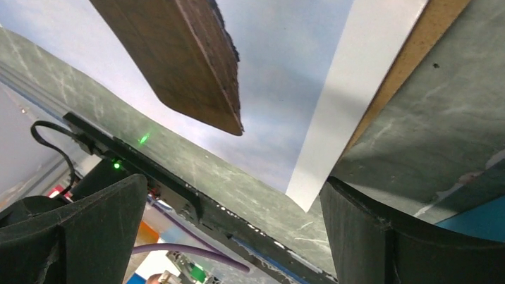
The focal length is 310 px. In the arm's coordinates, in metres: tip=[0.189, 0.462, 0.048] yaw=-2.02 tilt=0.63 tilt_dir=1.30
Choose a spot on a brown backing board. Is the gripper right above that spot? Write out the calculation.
Brown backing board: pixel (452, 0)
Spot straight below the gripper: (265, 141)
Gap right in the image ≈ 0.045 m
Gap up in the image ≈ 0.095 m
Image right, in the arm's axes = (cos(yaw), sin(yaw)) = (cos(-2.02), sin(-2.02)) = (-0.434, -0.901)
Image up, in the arm's axes = (-sin(yaw), cos(yaw)) = (0.901, -0.434)
Move = gap right × image right + gap up × image up = 0.045 × (-0.434, -0.901) + 0.095 × (0.901, -0.434) = (0.066, -0.082) m
Goal = tip + move = (0.189, 0.462) + (0.066, -0.082) = (0.255, 0.380) m
Distance to move = √(0.066² + (-0.082)²) = 0.105 m
Lined up (within 0.02 m)? 0.105 ≥ 0.02, so no
